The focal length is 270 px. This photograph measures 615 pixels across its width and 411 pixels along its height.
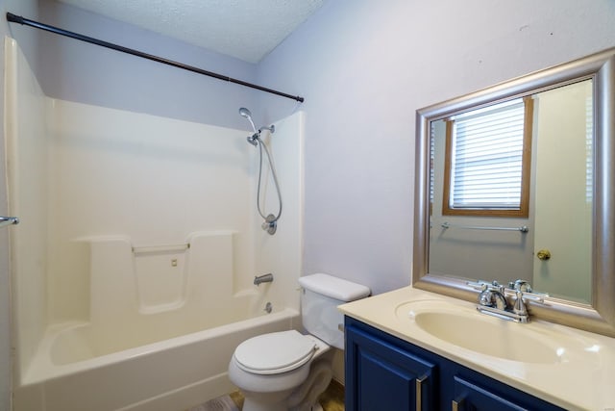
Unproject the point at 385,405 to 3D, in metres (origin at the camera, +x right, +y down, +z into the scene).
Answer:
(0.25, 0.64, 0.87)

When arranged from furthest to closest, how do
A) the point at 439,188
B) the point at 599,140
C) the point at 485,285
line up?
the point at 439,188, the point at 485,285, the point at 599,140

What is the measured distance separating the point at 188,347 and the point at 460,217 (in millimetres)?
1580

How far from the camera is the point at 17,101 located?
1.24 m

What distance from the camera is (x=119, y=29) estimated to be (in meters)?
2.01

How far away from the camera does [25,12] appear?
1492 mm

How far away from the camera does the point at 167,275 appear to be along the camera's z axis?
2152 mm

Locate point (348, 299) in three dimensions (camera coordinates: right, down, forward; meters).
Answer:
(0.21, 0.49, 1.39)

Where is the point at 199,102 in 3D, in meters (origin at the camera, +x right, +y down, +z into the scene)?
(-0.94, -0.90, 2.34)

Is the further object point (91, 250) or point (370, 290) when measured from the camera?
point (91, 250)

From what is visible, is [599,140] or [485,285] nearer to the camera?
[599,140]

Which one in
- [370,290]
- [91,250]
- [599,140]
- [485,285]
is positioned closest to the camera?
[599,140]

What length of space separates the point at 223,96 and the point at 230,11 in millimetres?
734

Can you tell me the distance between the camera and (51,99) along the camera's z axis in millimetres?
1796

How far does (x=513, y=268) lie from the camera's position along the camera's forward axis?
1.00m

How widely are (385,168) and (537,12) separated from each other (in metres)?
0.78

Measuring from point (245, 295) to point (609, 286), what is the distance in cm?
229

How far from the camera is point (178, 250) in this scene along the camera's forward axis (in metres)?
2.21

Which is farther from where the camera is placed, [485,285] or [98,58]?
[98,58]

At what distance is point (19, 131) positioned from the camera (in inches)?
49.5

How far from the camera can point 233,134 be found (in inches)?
98.7

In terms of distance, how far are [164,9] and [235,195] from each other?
4.82 ft

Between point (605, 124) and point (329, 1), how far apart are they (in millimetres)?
1639
